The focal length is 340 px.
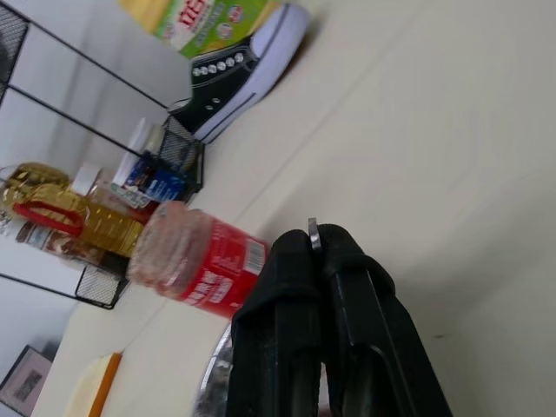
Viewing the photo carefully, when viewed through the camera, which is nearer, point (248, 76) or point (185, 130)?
point (248, 76)

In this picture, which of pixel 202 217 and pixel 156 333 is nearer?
pixel 202 217

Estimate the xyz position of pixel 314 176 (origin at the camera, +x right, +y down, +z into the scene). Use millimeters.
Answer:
(29, -23, 246)

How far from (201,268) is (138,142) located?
0.392 meters

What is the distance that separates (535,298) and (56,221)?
0.608 m

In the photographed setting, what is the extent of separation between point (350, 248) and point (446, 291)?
0.228 ft

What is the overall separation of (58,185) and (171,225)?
45.2 cm

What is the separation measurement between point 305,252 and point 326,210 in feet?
0.461

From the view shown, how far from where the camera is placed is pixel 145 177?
18.57 inches

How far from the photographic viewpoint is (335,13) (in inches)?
14.18

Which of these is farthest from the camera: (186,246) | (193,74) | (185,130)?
(185,130)

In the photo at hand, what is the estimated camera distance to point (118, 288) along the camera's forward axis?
0.599 meters

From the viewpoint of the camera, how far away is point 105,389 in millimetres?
406

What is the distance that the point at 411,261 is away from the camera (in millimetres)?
144

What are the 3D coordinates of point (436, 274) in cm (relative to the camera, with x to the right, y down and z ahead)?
(6.3, 2.5, 13.2)

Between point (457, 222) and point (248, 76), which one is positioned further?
point (248, 76)

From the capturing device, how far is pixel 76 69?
0.582 metres

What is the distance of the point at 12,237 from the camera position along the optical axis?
51.5cm

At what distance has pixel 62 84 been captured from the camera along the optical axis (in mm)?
593

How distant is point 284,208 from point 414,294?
14.0cm

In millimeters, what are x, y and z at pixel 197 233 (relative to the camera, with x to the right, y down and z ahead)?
(-44, 14, 198)

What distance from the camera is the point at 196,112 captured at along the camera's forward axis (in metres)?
0.505

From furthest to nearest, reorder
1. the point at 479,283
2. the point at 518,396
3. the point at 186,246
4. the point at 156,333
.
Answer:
the point at 156,333 → the point at 186,246 → the point at 479,283 → the point at 518,396
